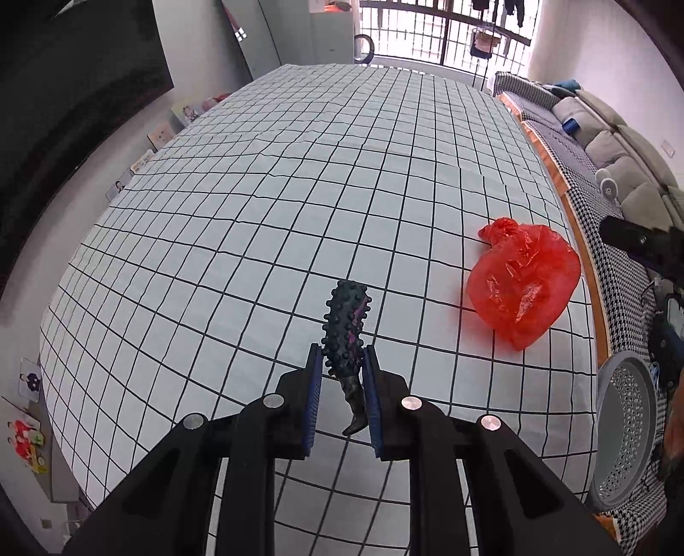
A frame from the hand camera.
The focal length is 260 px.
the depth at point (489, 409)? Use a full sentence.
The picture puts point (489, 409) at a depth of 0.188 metres.

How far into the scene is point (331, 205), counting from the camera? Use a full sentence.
Looking through the camera, point (331, 205) is about 0.307 metres away.

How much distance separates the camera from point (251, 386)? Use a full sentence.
Looking through the camera, point (251, 386) is about 0.206 metres away.

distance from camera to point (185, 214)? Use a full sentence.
The estimated depth of point (185, 214) from the camera is 0.314 metres.

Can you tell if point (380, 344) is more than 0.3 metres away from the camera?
No.

